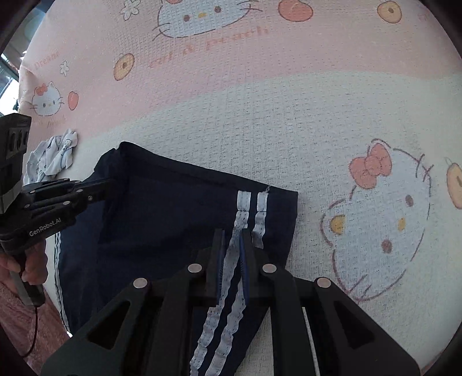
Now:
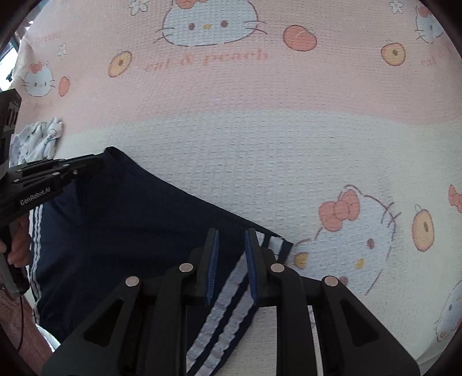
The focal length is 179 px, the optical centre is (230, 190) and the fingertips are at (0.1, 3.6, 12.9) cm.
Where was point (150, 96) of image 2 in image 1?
[159, 87]
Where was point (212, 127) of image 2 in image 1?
[224, 102]
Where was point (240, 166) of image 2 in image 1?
[258, 133]
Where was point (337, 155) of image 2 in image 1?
[357, 110]
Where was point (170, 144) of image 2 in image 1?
[184, 125]
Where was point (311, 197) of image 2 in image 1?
[338, 155]
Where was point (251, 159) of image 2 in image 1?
[269, 124]
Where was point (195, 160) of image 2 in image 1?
[211, 134]
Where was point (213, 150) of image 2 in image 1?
[228, 122]
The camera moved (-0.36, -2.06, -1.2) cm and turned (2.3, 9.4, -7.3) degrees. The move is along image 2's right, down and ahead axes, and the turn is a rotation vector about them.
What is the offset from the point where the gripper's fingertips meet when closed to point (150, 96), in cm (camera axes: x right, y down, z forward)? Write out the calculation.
Same point in image 1: (159, 87)
Lens distortion: too large to triangulate
Estimated depth: about 22.2 cm
Right of the camera: about -11.9 cm
Down from the camera: about -14.1 cm
From the fingertips = (right, down, depth) - fingertips = (-11.9, -14.1, 22.2) - (0.1, 3.6, 12.9) = (-12.0, -17.7, 9.3) cm
Between the fingers? no
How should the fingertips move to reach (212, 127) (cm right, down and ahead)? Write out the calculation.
Same point in image 1: (224, 102)
Lens distortion: too large to triangulate
Estimated depth: about 19.0 cm
Right of the camera: about -2.0 cm
Down from the camera: about -6.9 cm
From the fingertips = (right, down, depth) - fingertips = (-2.0, -6.9, 19.0) - (0.1, 3.6, 12.9) = (-2.1, -10.5, 6.1) cm
Between the fingers? no
